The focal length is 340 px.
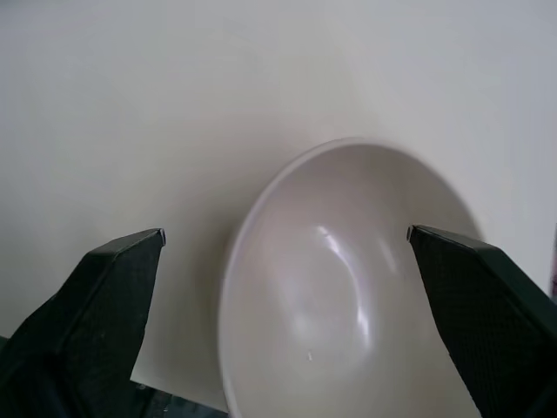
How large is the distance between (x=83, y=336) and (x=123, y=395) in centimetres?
2.2

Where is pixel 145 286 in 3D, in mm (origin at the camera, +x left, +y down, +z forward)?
(33, 20, 88)

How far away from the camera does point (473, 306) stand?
72mm

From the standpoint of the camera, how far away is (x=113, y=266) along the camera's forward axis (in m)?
0.070

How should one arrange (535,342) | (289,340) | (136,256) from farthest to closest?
(289,340), (136,256), (535,342)

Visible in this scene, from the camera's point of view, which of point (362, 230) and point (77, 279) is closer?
point (77, 279)

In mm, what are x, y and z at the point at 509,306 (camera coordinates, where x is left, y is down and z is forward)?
(-43, 18, 62)

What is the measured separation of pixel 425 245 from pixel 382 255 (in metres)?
0.093

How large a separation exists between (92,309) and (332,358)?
14.3cm

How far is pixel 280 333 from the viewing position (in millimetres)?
166

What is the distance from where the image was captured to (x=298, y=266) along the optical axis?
0.576ft

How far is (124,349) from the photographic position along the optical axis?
7.3 cm

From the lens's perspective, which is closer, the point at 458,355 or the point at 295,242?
the point at 458,355

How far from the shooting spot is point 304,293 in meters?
0.175

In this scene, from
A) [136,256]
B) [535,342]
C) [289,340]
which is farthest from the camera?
[289,340]

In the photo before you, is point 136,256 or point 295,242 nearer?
point 136,256

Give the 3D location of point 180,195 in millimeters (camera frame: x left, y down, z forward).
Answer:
(43, -6, 160)

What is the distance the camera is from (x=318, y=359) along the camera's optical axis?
0.173m

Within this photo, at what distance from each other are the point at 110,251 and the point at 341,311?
0.137 m

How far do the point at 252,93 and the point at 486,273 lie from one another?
0.151m

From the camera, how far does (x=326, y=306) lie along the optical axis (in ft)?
0.591

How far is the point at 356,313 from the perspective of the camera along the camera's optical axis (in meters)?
0.186

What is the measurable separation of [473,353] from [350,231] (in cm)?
11.3
